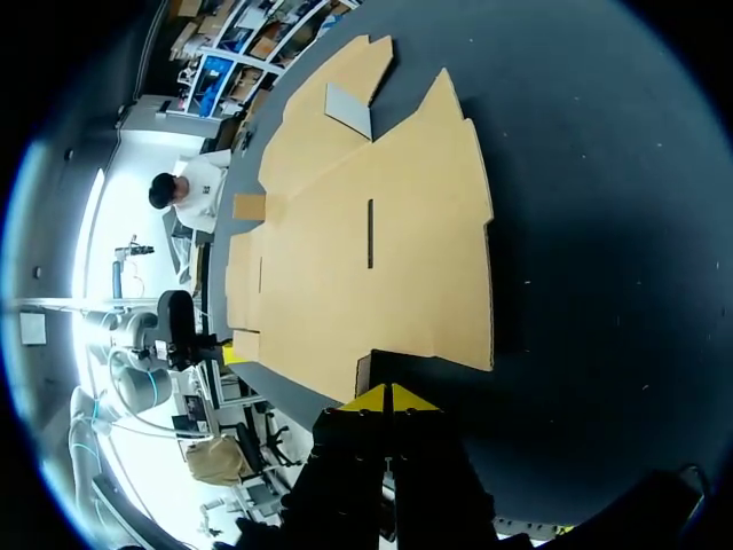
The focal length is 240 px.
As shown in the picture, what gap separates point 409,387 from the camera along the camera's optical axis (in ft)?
0.396

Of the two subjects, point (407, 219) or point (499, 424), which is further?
point (407, 219)

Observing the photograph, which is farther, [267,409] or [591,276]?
[267,409]

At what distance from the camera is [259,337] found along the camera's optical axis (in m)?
0.263

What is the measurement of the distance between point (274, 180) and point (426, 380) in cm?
29.0

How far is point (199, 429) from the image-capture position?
76.65 inches

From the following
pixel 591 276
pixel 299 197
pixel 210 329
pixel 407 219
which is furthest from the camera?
pixel 210 329

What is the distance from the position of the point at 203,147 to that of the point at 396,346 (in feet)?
12.080

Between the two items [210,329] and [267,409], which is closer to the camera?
[210,329]

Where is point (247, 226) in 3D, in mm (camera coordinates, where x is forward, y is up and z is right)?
(330, 108, -218)

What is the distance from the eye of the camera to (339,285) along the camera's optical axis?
0.525 ft

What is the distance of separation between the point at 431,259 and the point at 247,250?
0.285 metres

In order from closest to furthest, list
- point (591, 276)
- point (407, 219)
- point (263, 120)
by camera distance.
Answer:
point (591, 276) → point (407, 219) → point (263, 120)

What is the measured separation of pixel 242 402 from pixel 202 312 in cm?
58.1

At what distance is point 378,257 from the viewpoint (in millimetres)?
137

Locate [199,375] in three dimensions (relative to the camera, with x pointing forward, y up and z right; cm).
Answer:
(108.9, -49.6, -112.8)

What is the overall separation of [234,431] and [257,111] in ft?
8.914

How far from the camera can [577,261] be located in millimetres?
69

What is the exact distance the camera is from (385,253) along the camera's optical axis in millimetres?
133

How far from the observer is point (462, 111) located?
10.0 cm

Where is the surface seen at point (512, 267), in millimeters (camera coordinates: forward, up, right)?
(88, 11, 52)

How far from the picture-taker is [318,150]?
19.2 centimetres

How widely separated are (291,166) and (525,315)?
265 mm
